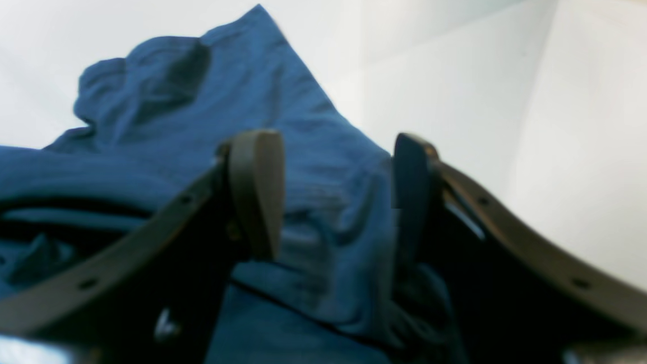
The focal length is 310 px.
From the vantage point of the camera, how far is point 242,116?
0.706ft

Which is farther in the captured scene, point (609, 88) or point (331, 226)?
point (609, 88)

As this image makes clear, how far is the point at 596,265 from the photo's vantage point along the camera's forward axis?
16.4 centimetres

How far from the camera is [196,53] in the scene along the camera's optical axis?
0.784 feet

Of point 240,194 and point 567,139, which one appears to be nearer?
point 240,194

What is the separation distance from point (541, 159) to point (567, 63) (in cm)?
9.1

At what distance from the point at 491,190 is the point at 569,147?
65 millimetres

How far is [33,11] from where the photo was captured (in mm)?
273

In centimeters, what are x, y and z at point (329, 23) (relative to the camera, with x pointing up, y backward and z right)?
(12.9, -24.9, 0.6)

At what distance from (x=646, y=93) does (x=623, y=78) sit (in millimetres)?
18

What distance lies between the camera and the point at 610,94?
20.7 cm

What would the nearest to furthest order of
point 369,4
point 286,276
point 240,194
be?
point 240,194 → point 286,276 → point 369,4

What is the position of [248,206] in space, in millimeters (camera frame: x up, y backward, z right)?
(-7, -83, -20)

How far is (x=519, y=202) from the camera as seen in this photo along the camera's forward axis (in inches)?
7.11

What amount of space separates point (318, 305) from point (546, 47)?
252 millimetres

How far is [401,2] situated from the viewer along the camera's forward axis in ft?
0.835

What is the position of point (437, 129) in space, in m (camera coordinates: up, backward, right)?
(0.036, -0.203, 0.077)

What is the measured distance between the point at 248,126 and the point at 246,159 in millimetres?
138

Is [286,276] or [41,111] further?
[41,111]

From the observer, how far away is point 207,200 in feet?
0.258

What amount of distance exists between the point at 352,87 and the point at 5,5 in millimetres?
322

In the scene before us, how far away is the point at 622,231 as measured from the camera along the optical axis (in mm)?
170

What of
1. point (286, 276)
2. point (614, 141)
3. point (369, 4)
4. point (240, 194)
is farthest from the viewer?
point (369, 4)
